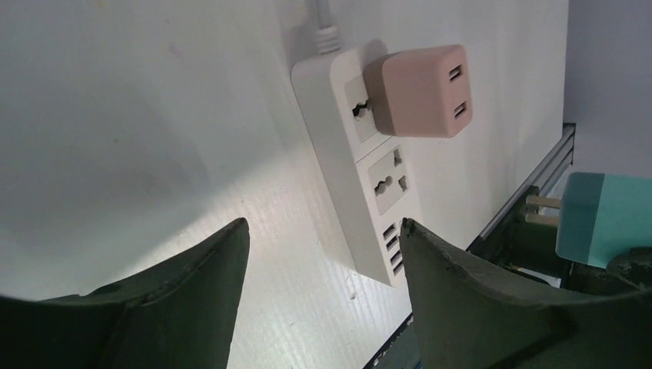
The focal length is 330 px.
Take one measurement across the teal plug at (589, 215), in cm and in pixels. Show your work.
True span ≈ 4.3 cm
Edge pixels: (587, 264), (591, 173)
Span in the image = √((591 - 587)² + (264 - 173)²) = 91 px
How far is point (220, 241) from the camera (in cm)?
11.2
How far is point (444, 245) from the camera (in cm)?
10.7
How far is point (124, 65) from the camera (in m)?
0.13
